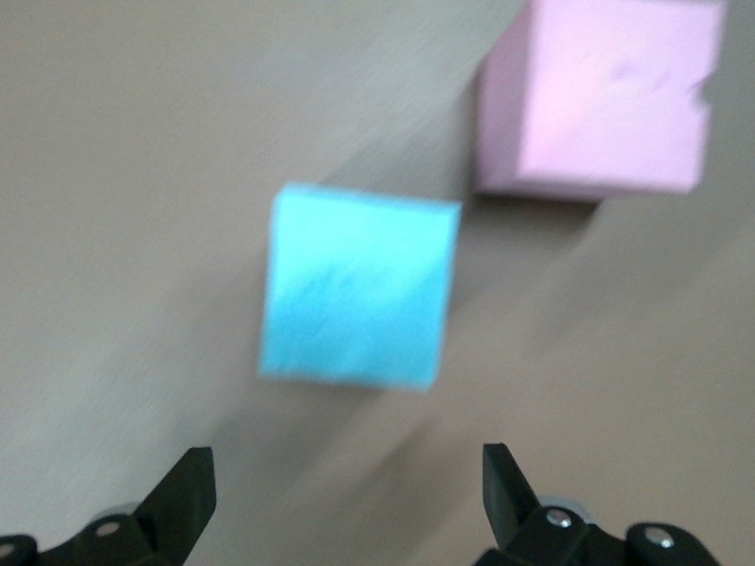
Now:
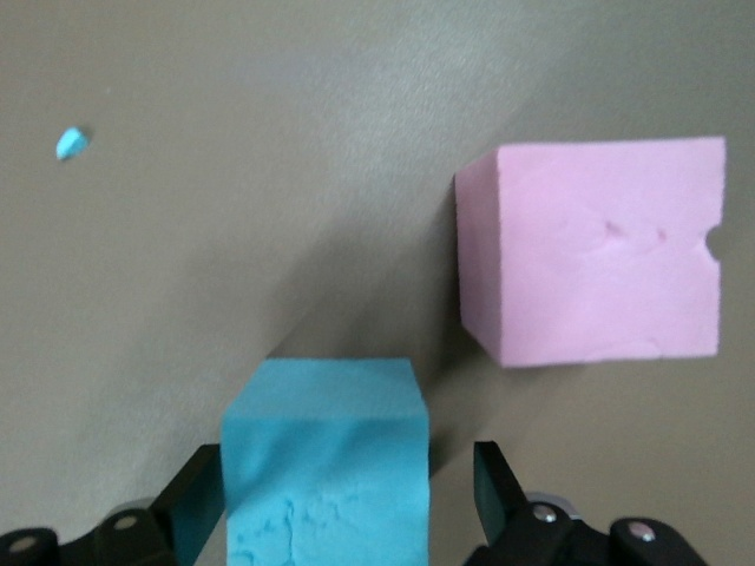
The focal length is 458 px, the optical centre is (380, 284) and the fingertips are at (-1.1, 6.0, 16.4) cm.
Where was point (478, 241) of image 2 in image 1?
[506, 88]
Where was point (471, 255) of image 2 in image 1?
[497, 107]
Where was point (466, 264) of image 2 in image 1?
[491, 120]
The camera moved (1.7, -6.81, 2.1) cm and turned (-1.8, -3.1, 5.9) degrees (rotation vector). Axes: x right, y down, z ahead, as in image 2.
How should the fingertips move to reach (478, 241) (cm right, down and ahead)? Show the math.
Same point in image 1: (506, 88)
Lens distortion: small
Without the rotation = (506, 88) rotated by (1.8, 3.1, -5.9) degrees = (513, 54)
Parallax in y = 54 − 241 = -187 px
Pixels from centre = 54 − 284 = -230 px
Depth = (focal length × move down − pixels from centre × move ahead) ÷ parallax = (458 × (-6.81) − (-230) × 2.1) ÷ (-187) = (-3118.98 − (-483)) ÷ (-187) = -2635.98 ÷ (-187) = 14.1 cm
Right of the camera = (x − centre x) × depth ÷ focal length = (478 − 380) × 14.1 ÷ 458 = 3.0 cm
Down from the camera = (y − centre y) × depth ÷ focal length = (241 − 284) × 14.1 ÷ 458 = -1.3 cm
From the fingertips = (right, down, depth) − fingertips = (3.0, -1.3, 14.1) − (-1.1, 6.0, 16.4) = (4.1, -7.3, -2.3) cm
If I closed now, would that point be between the fingertips? no
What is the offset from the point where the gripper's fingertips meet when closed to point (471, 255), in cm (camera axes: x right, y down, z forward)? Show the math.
Same point in image 1: (497, 107)
Lens distortion: small
Without the rotation = (497, 107) rotated by (1.8, 3.1, -5.9) degrees = (505, 75)
Parallax in y = 75 − 255 = -180 px
Pixels from centre = 75 − 284 = -209 px
Depth = (focal length × move down − pixels from centre × move ahead) ÷ parallax = (458 × (-6.81) − (-209) × 2.1) ÷ (-180) = (-3118.98 − (-438.9)) ÷ (-180) = -2680.08 ÷ (-180) = 14.9 cm
Right of the camera = (x − centre x) × depth ÷ focal length = (471 − 380) × 14.9 ÷ 458 = 3.0 cm
Down from the camera = (y − centre y) × depth ÷ focal length = (255 − 284) × 14.9 ÷ 458 = -0.9 cm
From the fingertips = (right, down, depth) − fingertips = (3.0, -0.9, 14.9) − (-1.1, 6.0, 16.4) = (4.1, -6.9, -1.5) cm
If I closed now, would that point be between the fingertips? no
